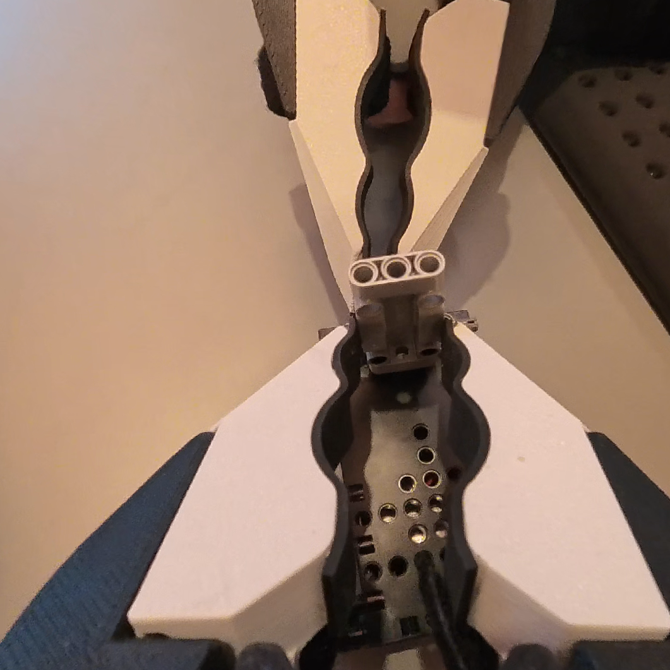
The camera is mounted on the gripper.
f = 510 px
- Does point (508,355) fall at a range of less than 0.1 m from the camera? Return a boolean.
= False
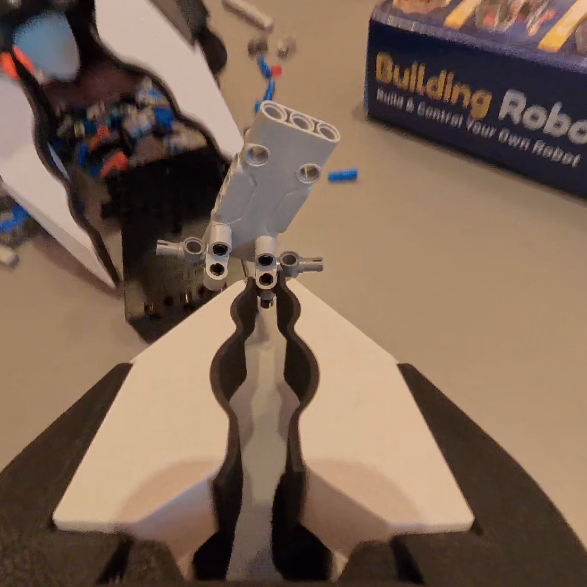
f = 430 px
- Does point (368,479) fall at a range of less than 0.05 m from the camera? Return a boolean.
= False
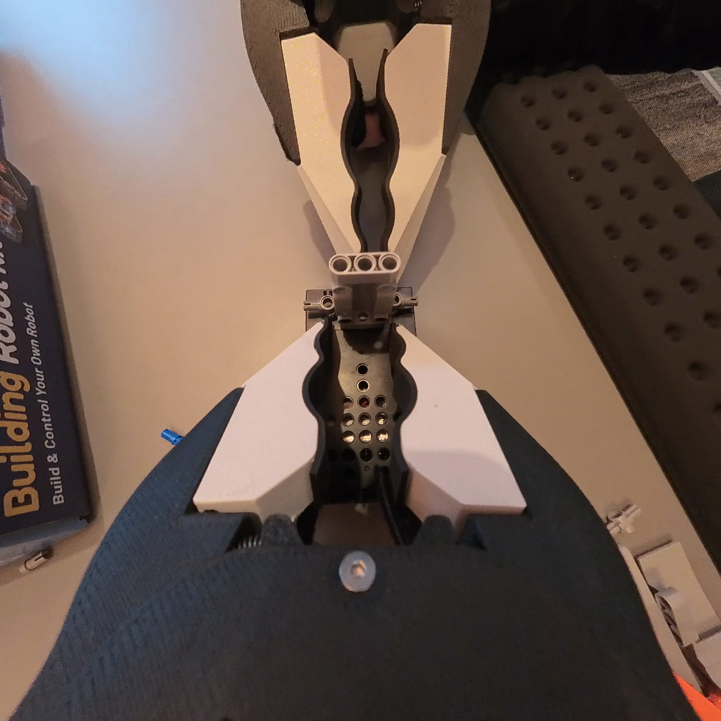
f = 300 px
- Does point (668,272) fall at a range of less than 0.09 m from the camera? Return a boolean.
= False
